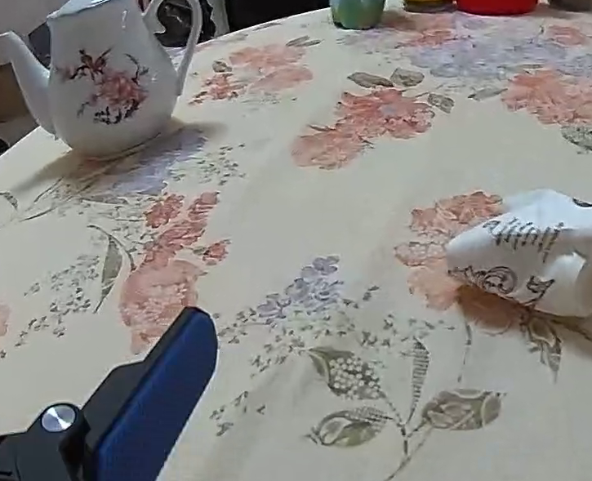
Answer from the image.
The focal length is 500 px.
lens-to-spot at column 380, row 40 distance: 61.5 centimeters
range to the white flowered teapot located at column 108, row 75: 38.9 centimeters
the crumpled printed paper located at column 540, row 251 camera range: 19.2 centimeters
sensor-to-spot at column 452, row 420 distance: 18.0 centimeters
